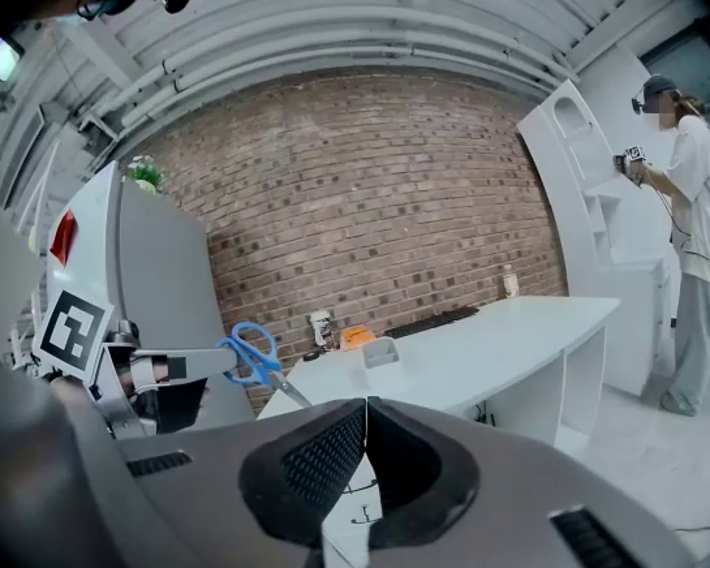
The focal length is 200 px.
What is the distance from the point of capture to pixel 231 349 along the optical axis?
193mm

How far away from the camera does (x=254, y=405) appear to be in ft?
2.819

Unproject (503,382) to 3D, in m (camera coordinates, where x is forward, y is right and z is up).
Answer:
(0.298, 0.292, -0.190)

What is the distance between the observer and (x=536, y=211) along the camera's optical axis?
0.997 meters

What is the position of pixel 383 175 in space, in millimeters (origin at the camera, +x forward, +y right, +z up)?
(953, 142, 566)

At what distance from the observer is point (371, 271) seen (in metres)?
0.927

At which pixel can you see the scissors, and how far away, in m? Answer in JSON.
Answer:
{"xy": [254, 353], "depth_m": 0.213}

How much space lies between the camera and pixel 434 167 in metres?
0.969

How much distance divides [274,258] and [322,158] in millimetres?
574

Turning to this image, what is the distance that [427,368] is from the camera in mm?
467

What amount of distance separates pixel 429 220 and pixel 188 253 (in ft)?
3.634

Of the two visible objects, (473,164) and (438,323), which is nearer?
(438,323)

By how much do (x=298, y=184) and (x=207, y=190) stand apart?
0.526 meters

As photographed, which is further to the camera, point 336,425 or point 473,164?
point 473,164

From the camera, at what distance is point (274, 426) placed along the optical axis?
0.212ft

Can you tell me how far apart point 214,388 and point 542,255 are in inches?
75.33

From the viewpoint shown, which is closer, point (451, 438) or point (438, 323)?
point (451, 438)

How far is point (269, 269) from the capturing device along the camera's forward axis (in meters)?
0.906
